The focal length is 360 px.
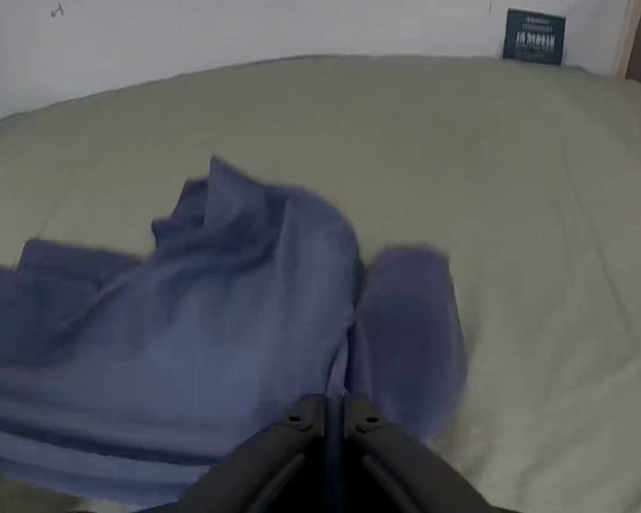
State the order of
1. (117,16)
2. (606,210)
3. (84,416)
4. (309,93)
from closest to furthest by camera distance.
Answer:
(84,416)
(606,210)
(309,93)
(117,16)

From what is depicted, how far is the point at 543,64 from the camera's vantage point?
0.730 meters

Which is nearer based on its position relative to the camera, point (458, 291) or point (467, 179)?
point (458, 291)

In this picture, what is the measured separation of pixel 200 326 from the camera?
0.857 feet

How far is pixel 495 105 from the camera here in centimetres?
50.9

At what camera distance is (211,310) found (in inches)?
10.57

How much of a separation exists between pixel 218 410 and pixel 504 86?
0.689m

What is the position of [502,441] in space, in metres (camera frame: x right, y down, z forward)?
(0.116, 0.122, 0.195)

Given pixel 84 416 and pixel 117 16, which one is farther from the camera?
pixel 117 16

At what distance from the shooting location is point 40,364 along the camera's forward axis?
0.798 feet

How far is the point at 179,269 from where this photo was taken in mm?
293

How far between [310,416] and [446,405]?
149 millimetres

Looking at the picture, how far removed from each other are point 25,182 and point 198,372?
551mm

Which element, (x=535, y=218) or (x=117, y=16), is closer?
(x=535, y=218)

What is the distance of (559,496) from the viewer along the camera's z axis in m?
0.162

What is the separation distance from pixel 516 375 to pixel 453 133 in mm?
338

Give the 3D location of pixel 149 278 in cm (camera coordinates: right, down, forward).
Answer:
(-14.9, 2.0, 29.1)

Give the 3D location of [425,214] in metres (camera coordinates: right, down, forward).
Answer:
(0.103, -0.041, 0.338)

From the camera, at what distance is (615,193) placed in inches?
12.97

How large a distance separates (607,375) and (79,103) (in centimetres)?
119.9

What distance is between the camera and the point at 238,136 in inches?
19.31

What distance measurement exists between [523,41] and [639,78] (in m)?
0.324

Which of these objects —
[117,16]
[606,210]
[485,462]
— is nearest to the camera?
[485,462]
